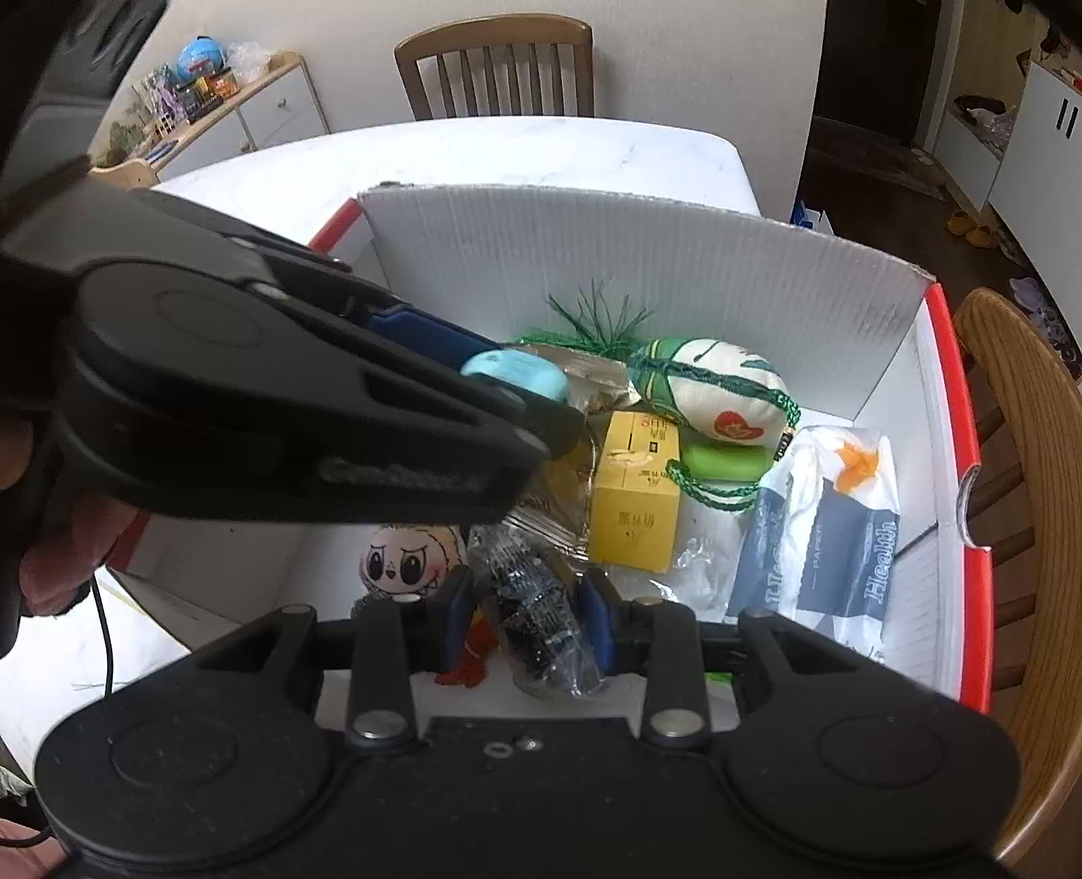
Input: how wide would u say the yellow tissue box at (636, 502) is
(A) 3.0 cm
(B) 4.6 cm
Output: (A) 3.0 cm
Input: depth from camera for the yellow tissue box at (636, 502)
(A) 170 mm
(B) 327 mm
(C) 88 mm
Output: (A) 170 mm
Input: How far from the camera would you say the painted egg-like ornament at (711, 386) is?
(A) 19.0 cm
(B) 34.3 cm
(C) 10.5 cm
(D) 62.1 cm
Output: (A) 19.0 cm
